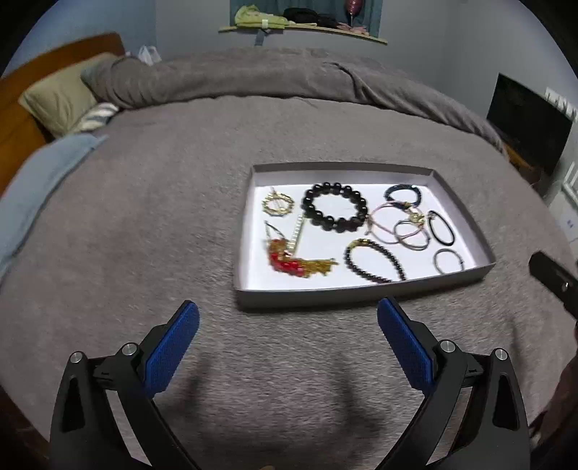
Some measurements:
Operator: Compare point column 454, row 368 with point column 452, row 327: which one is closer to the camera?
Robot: point column 454, row 368
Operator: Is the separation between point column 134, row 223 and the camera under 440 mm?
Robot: yep
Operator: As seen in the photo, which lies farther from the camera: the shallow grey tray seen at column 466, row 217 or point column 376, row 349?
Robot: the shallow grey tray seen at column 466, row 217
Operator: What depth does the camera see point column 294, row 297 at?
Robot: about 171 mm
